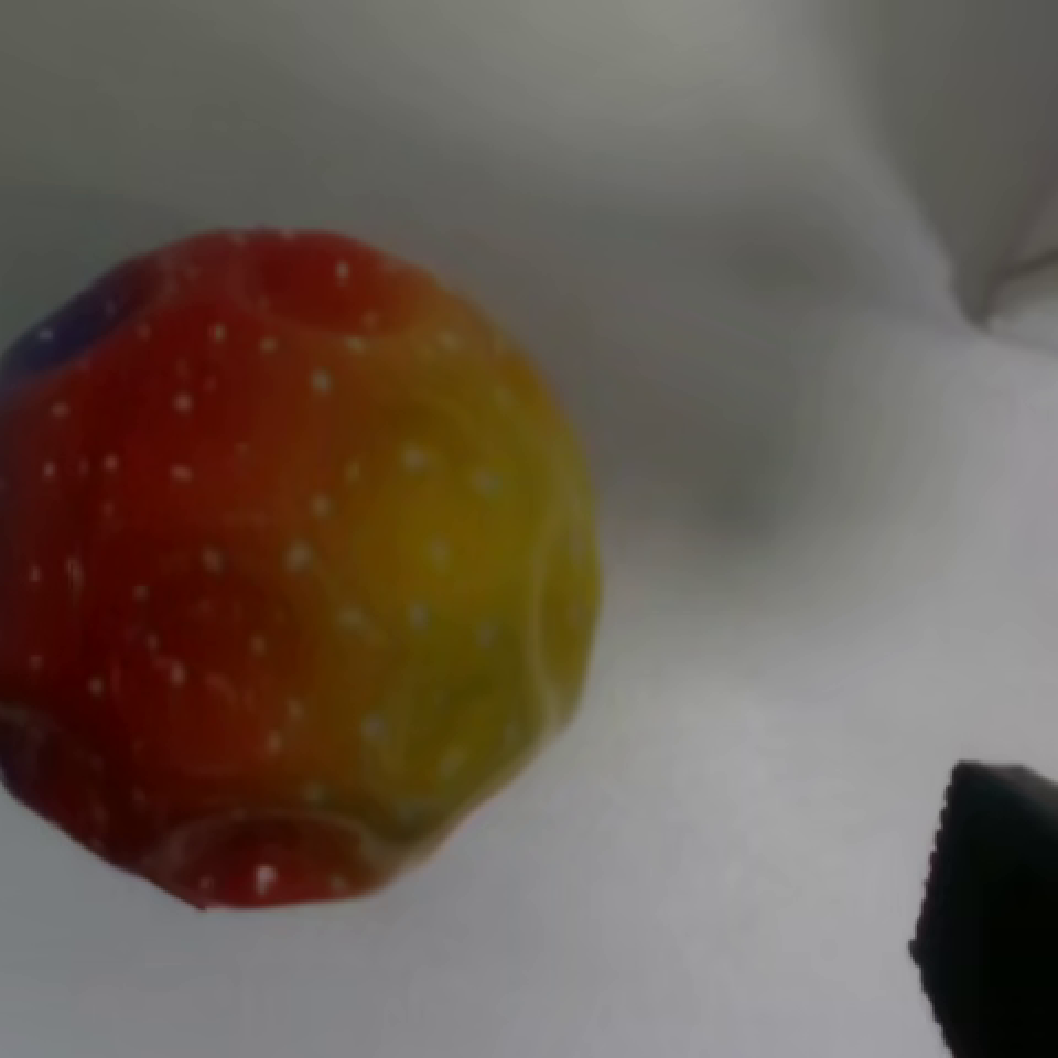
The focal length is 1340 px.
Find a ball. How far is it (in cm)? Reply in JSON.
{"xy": [263, 563], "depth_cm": 10.5}
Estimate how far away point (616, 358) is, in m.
0.156
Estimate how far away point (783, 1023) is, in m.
0.168
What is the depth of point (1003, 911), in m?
0.109
